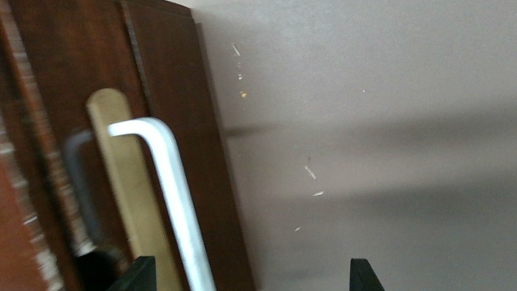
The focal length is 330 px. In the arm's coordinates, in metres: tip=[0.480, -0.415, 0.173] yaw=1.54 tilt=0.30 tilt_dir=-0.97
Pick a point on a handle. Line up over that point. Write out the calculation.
Handle: at (178, 213)
Where the gripper would land: (307, 155)
Error right in the picture ≈ -0.052 m
Error up in the picture ≈ 0.012 m (measured in the arm's xy plane; from this camera angle, the point appears below the landing spot)
Picture right, in the arm's axes = (cos(yaw), sin(yaw)) = (cos(1.54), sin(1.54)) = (0.031, 1.000)
Picture up, in the arm's axes = (-sin(yaw), cos(yaw)) = (-1.000, 0.031)
Move = error right × picture right + error up × picture up = -0.052 × (0.031, 1.000) + 0.012 × (-1.000, 0.031) = (-0.014, -0.052) m
Target = tip + move = (0.480, -0.415) + (-0.014, -0.052) = (0.466, -0.467) m
Distance to move = √((-0.014)² + (-0.052)²) = 0.054 m
Lined up before moving (within 0.02 m)? 0.054 ≥ 0.02, so no
